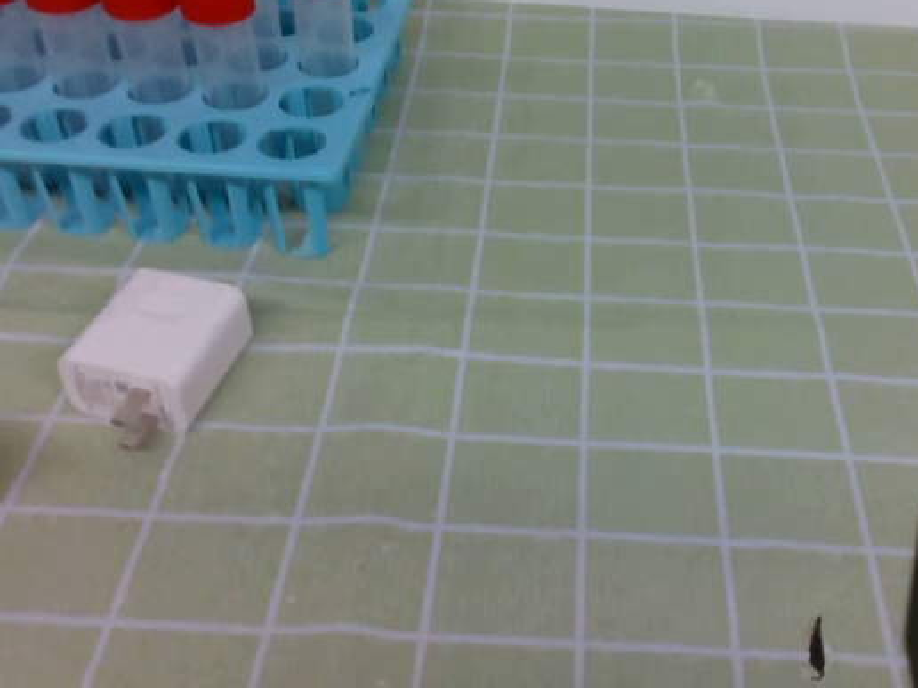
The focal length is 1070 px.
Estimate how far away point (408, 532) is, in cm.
35.5
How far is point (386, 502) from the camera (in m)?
0.364
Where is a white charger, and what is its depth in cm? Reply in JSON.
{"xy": [159, 352], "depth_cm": 37.2}
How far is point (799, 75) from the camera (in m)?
0.586
